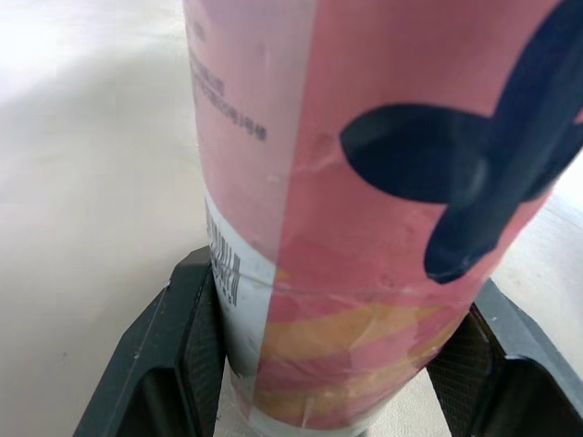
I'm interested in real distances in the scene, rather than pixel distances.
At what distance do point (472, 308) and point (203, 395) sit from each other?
2.00 inches

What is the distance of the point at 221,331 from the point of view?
74 millimetres

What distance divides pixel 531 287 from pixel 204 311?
0.340 ft

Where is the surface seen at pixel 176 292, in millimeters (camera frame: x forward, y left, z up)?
(67, 21, -14)

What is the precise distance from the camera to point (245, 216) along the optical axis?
5.3 cm

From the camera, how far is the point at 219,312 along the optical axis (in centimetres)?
7.2

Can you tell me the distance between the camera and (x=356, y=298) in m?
0.05

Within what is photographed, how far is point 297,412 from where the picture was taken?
0.228ft

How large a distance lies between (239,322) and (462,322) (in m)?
0.04

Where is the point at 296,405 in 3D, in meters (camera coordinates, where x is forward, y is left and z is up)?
(0.068, -0.001, -0.035)

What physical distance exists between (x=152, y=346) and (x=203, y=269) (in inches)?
0.67

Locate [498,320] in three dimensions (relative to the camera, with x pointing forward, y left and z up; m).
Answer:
(0.063, -0.036, -0.018)

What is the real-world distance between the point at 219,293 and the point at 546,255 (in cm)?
11.7

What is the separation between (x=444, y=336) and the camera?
67 mm

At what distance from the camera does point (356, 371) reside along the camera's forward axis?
6.2 centimetres

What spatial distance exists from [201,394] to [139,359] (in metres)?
0.01

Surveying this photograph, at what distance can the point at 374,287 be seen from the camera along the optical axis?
5.4cm

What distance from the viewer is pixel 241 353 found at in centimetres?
6.9
